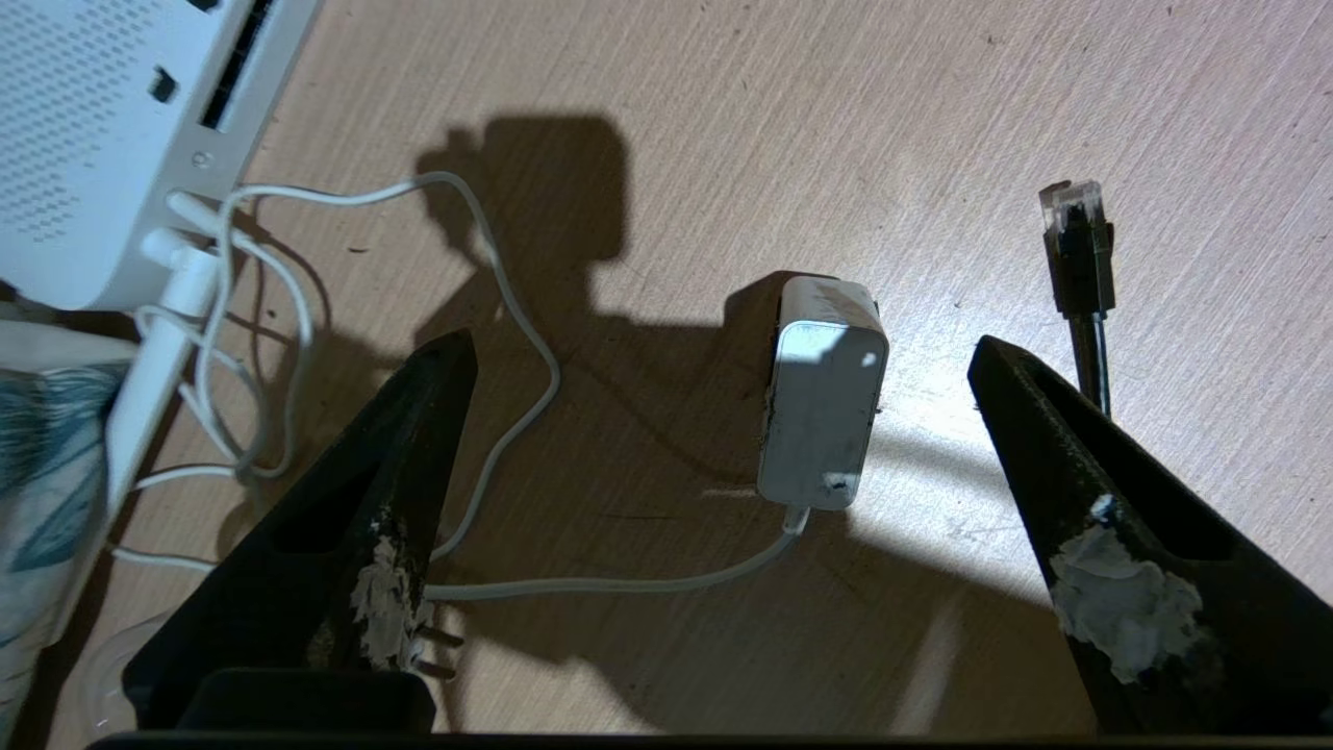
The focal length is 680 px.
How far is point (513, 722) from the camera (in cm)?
26.3
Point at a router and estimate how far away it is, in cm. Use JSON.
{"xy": [94, 136], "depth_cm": 22.7}
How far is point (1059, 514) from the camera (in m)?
0.093
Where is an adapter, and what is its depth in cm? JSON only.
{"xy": [822, 401], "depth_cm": 17.3}
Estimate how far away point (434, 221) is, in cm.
24.8
